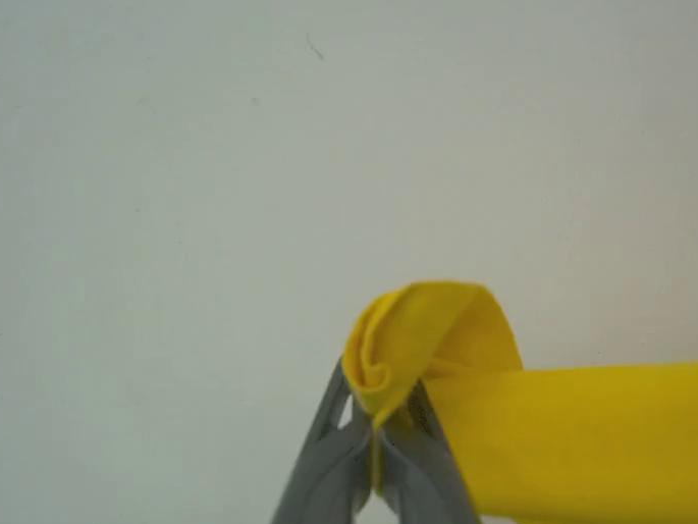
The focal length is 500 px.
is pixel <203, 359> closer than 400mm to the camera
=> Yes
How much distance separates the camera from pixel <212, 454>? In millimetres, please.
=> 277mm
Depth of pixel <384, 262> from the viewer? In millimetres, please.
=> 239mm
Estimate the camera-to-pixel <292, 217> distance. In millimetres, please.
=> 247mm
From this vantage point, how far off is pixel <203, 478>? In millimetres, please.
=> 282mm
